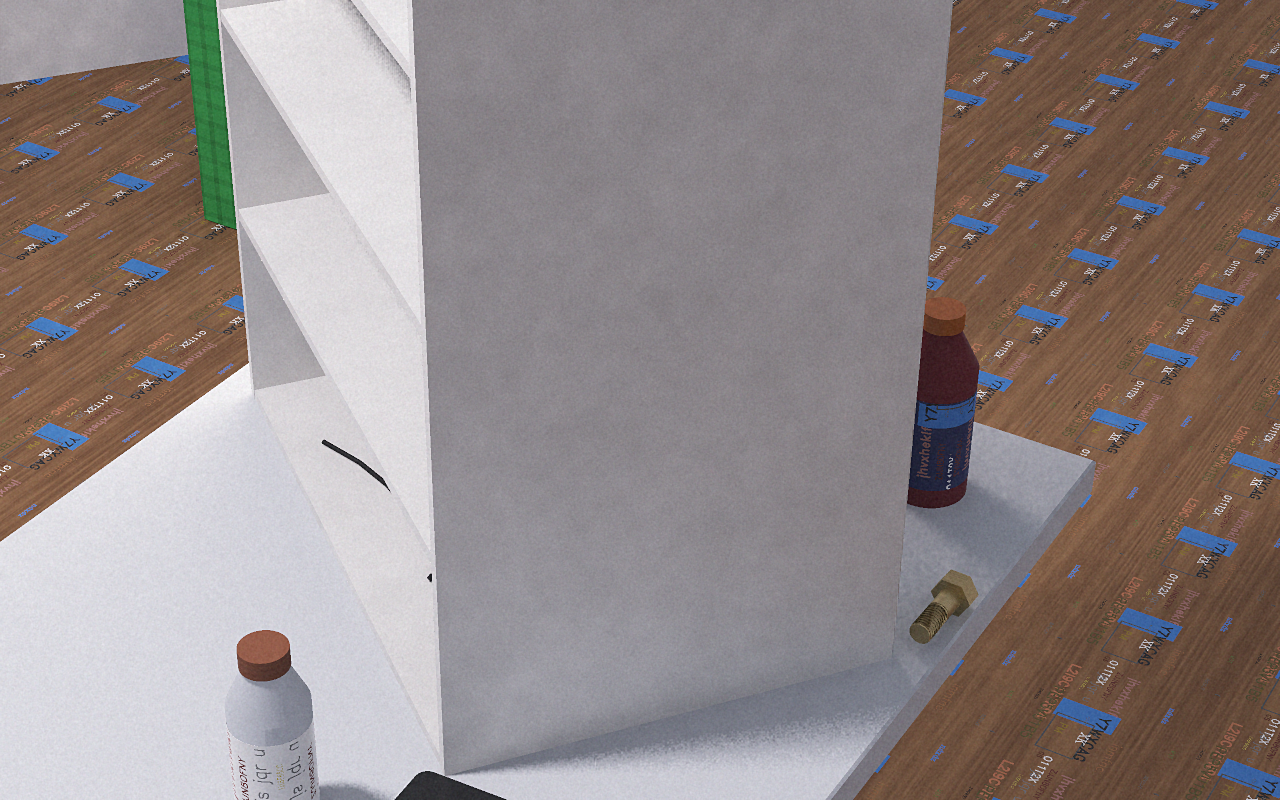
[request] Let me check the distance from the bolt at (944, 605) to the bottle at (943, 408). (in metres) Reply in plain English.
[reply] From the bolt at (944, 605) to the bottle at (943, 408) it is 0.15m.
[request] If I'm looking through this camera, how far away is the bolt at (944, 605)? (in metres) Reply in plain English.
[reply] In camera coordinates, the bolt at (944, 605) has a depth of 1.58m.
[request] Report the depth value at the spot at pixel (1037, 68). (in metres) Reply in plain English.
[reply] The spot at pixel (1037, 68) appears at a camera distance of 3.73m.
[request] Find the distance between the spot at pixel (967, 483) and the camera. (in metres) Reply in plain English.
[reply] The estimated depth of the spot at pixel (967, 483) from the camera is 1.73m.
